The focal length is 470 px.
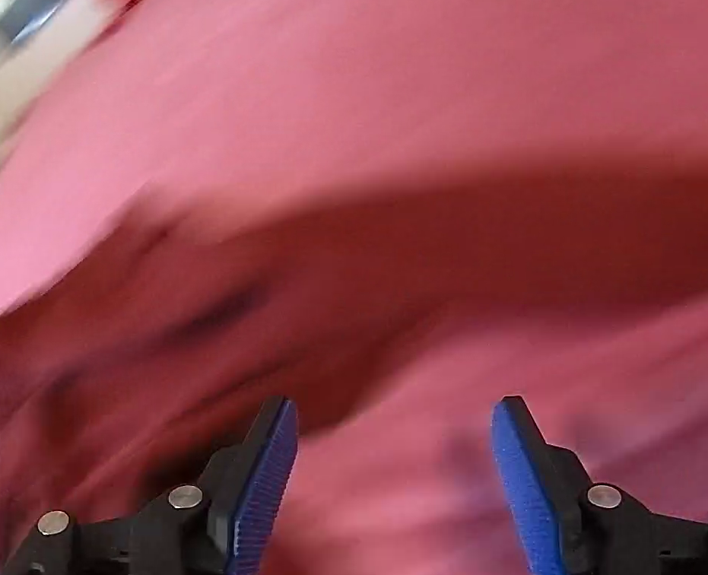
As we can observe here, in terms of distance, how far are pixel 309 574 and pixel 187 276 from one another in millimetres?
219

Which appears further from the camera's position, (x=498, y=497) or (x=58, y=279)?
(x=58, y=279)

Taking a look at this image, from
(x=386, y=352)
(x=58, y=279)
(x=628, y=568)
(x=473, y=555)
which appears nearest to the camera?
(x=628, y=568)

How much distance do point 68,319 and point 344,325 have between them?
0.29 metres

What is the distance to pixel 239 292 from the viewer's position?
291 millimetres

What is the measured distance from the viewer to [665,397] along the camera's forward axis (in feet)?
0.48

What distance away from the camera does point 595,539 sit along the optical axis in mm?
67

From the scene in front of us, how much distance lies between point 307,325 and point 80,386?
215 millimetres

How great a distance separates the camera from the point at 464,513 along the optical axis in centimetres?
17.0

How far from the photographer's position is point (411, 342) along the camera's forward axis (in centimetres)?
22.4

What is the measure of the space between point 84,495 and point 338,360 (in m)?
0.22

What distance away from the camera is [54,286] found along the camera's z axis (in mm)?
422

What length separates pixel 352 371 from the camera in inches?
9.04

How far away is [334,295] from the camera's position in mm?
256

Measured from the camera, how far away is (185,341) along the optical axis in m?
0.29

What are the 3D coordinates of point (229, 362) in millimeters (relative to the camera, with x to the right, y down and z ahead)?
(-73, 43, 264)

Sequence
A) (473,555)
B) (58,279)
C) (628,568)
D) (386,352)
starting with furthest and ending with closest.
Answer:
(58,279) → (386,352) → (473,555) → (628,568)

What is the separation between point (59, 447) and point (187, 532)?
1.040 feet

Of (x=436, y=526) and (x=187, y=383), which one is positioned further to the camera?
(x=187, y=383)

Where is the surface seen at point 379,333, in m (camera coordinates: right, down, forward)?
(0.013, 0.023, 0.234)

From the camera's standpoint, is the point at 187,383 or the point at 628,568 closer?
the point at 628,568

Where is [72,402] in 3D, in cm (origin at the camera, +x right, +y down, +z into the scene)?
(-22.7, 9.1, 32.0)

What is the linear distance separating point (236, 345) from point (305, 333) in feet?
0.15
